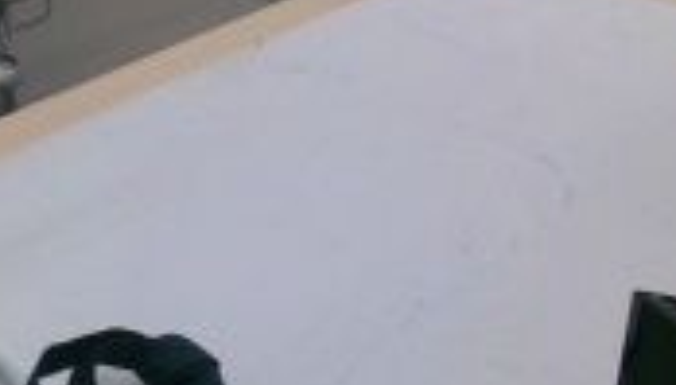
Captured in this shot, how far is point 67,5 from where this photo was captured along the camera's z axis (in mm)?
2215

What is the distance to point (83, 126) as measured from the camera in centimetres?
40.0

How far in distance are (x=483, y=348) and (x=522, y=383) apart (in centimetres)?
1.8

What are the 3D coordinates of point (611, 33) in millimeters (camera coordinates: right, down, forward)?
(143, -83, 495)

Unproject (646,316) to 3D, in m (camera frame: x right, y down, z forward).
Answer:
(0.033, 0.014, 0.099)

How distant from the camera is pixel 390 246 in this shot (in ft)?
1.083

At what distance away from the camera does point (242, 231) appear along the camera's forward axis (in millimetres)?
335

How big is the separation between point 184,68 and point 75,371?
0.284m

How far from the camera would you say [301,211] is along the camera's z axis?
0.348 metres

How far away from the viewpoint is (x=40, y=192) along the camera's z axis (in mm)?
353

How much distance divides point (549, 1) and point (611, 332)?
282 mm

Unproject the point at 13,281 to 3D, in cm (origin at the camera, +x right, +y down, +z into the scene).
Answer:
(-12.2, 3.3, 30.3)

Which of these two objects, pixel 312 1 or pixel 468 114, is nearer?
pixel 468 114

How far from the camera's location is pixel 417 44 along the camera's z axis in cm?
47.9

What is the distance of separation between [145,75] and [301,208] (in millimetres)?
190

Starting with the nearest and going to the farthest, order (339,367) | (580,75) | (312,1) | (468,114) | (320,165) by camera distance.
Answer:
(339,367) < (320,165) < (468,114) < (580,75) < (312,1)

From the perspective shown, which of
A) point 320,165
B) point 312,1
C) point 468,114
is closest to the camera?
point 320,165

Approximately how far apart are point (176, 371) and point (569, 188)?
19.3 cm

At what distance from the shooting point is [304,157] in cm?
38.2

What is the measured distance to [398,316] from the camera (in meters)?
0.297

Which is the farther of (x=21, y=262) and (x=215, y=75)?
(x=215, y=75)

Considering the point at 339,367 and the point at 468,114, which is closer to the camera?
the point at 339,367

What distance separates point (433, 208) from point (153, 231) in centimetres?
11.3
